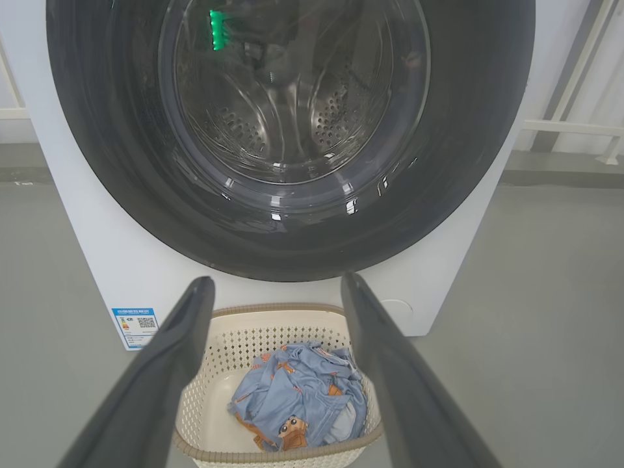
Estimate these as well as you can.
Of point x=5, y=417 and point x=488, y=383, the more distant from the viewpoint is point x=488, y=383.
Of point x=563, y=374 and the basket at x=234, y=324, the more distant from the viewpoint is point x=563, y=374.
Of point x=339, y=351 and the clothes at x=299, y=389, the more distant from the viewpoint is point x=339, y=351.
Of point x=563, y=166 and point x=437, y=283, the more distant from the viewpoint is point x=563, y=166.
